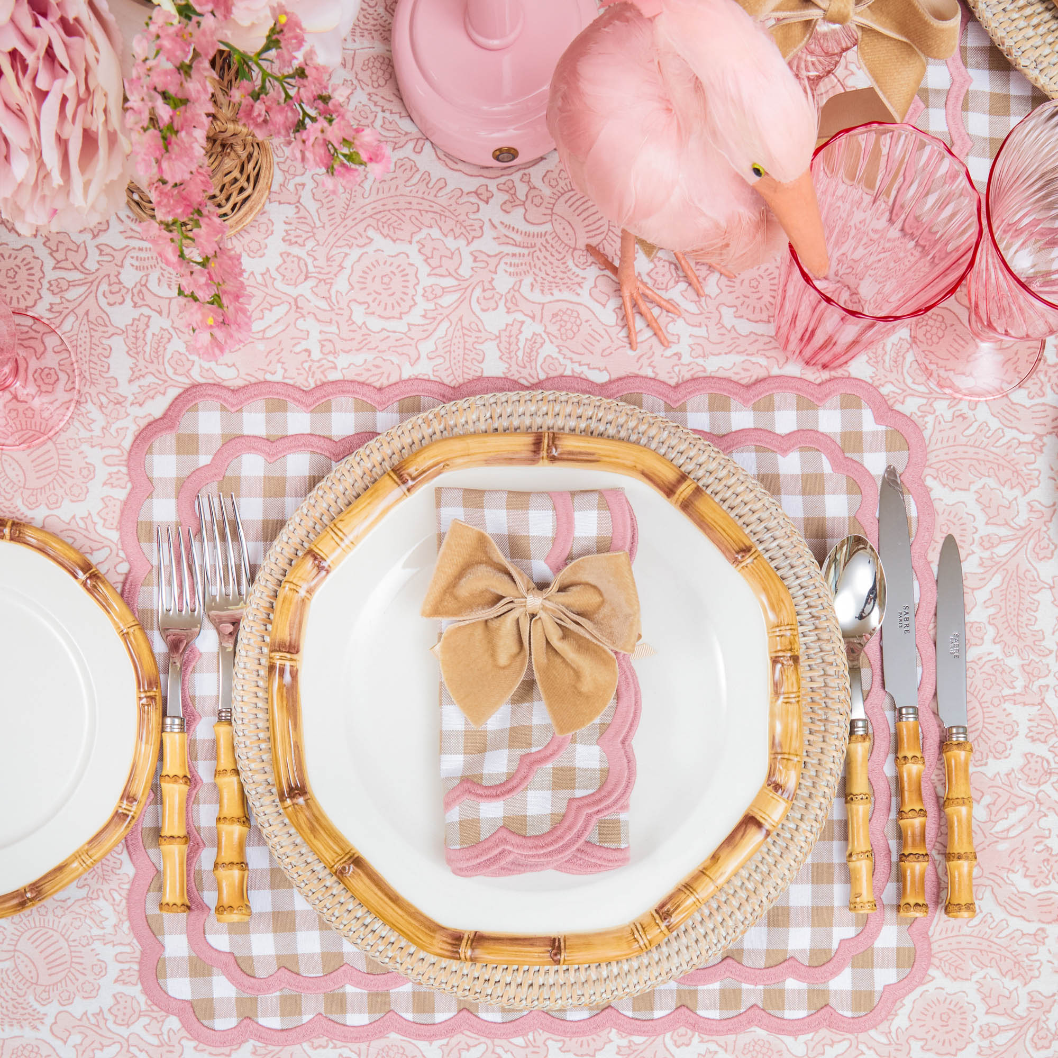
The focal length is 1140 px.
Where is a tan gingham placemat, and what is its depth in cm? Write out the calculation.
Pixel: (281, 926)
Opposite edges: (148, 811), (891, 767)
Size in pixels = √((891 - 148)² + (811 - 767)²) = 744 px
Real size ≈ 40.9 cm
Depth = focal length · real size / size in pixels = 1140 · 40.9 / 744 = 62.7 cm
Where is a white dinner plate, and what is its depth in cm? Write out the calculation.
Pixel: (405, 714)
Opposite edges: (303, 717), (767, 711)
Size in pixels = √((767 - 303)² + (717 - 711)²) = 464 px
Real size ≈ 24.4 cm
Depth = focal length · real size / size in pixels = 1140 · 24.4 / 464 = 59.9 cm
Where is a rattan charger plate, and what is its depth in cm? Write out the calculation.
Pixel: (812, 689)
Opposite edges: (486, 397), (626, 993)
Size in pixels = √((626 - 486)² + (993 - 397)²) = 612 px
Real size ≈ 31.7 cm
Depth = focal length · real size / size in pixels = 1140 · 31.7 / 612 = 59.0 cm
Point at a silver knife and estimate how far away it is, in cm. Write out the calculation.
Pixel: (903, 687)
Opposite edges: (891, 465), (916, 916)
Size in pixels = √((916 - 891)² + (916 - 465)²) = 452 px
Real size ≈ 24.5 cm
Depth = focal length · real size / size in pixels = 1140 · 24.5 / 452 = 61.8 cm
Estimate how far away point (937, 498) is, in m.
0.639
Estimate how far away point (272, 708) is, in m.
0.583
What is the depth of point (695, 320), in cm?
63.4
